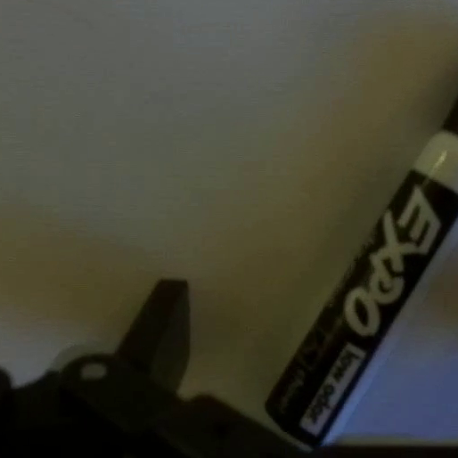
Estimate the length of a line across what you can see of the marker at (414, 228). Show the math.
Real size ≈ 1.5 cm
Endpoints: (384, 209), (445, 249)
Apparent size = √((445 - 384)² + (249 - 209)²) = 73 px
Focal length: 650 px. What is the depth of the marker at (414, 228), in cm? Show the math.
Depth = focal length · real size / apparent size = 650 · 1.5 / 73 = 13.4 cm
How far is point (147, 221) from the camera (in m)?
0.153
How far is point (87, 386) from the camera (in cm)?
11.0
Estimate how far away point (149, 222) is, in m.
0.153
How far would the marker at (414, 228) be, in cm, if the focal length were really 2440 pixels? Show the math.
Depth = focal length · real size / apparent size = 2440 · 1.5 / 73 = 50.1 cm
